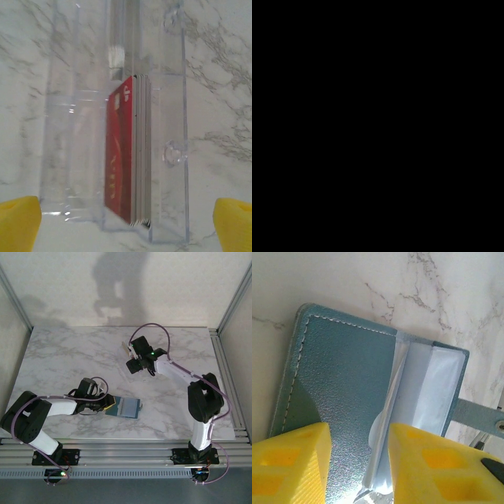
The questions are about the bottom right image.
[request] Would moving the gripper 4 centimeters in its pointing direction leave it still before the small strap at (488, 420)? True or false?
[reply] True
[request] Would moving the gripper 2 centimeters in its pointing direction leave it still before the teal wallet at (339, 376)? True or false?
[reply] False
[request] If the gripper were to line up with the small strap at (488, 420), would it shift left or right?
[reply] Right
